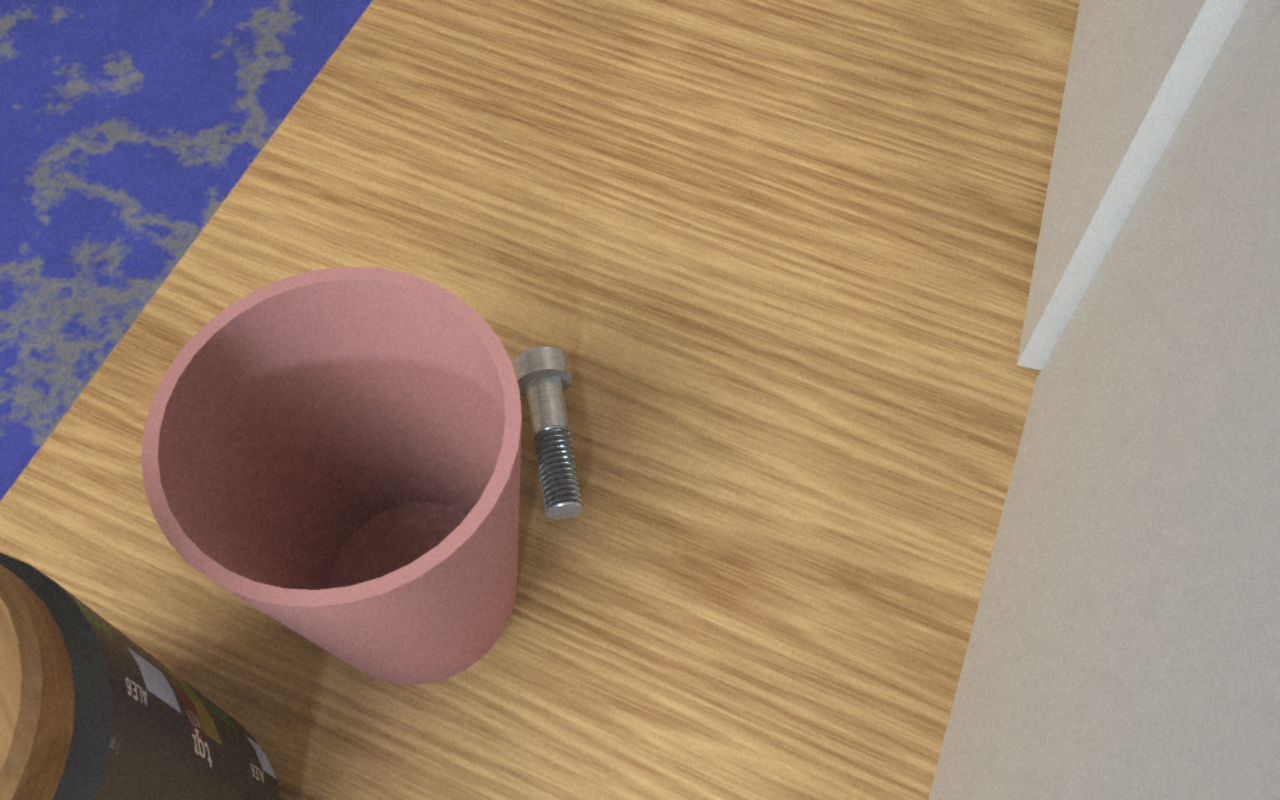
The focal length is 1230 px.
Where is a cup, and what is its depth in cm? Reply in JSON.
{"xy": [348, 467], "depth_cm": 29.5}
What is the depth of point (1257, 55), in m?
0.193
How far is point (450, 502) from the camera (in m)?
0.314
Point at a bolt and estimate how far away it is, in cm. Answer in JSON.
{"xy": [550, 426], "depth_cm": 31.7}
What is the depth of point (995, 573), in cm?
29.4
